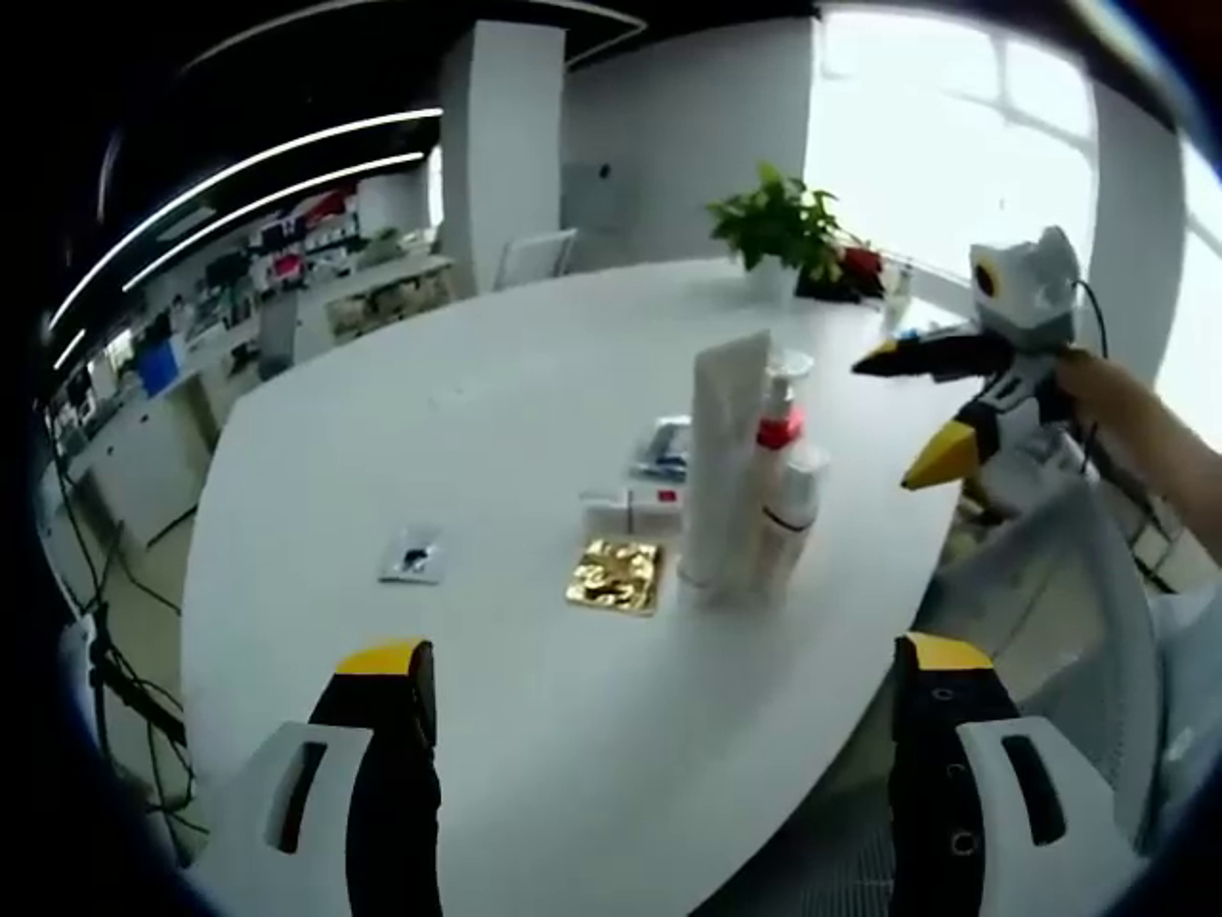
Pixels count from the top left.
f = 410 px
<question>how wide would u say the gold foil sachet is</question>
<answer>0.062 metres.</answer>
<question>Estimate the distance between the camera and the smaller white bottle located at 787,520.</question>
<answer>0.225 metres.</answer>
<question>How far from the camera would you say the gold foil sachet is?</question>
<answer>0.294 metres.</answer>
